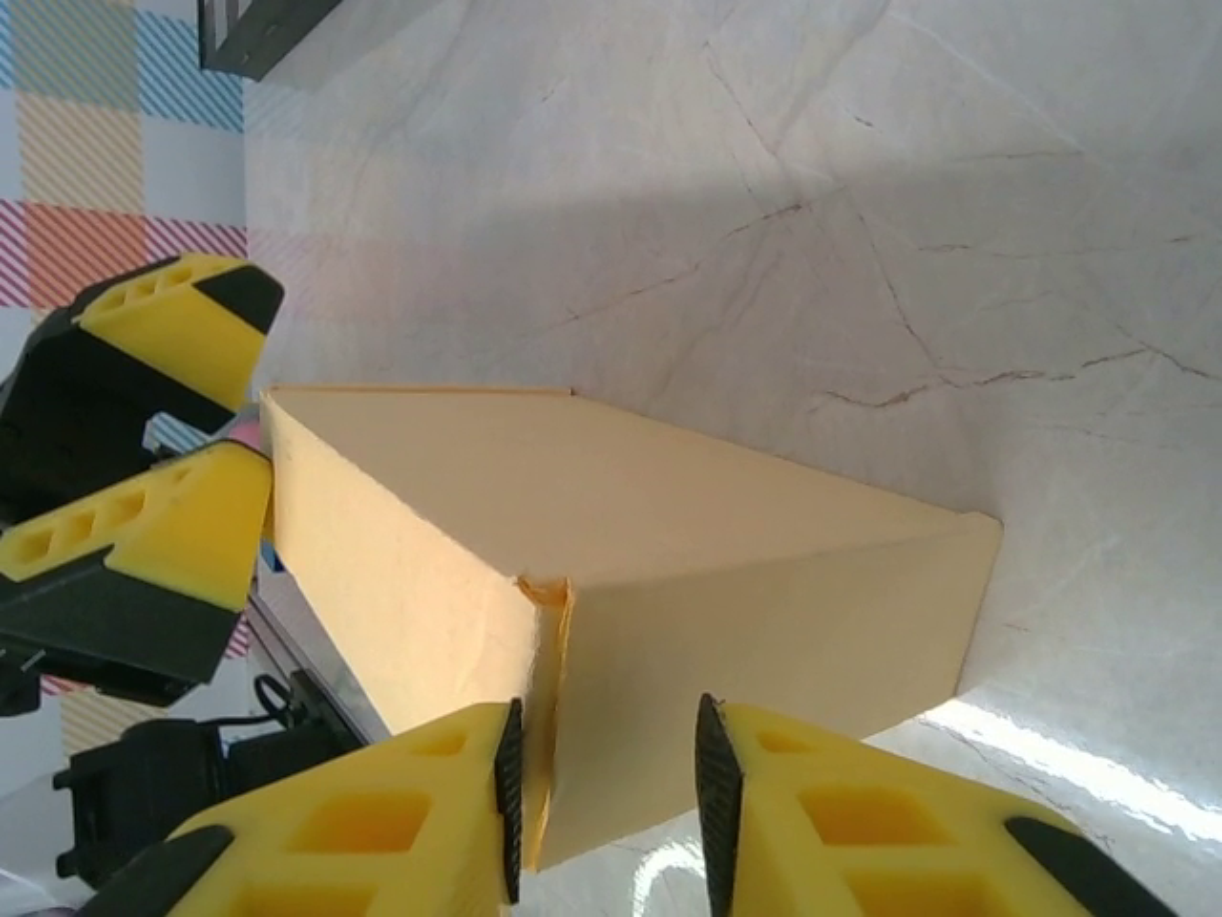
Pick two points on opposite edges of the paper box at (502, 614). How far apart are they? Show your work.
True size ≈ 14.5 cm
Edge pixels: (276, 548), (882, 727)
Apparent size = sqrt((882 - 276)^2 + (727 - 548)^2) = 632 px
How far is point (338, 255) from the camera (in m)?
0.46
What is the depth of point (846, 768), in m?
0.07
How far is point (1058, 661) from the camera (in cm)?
13.7
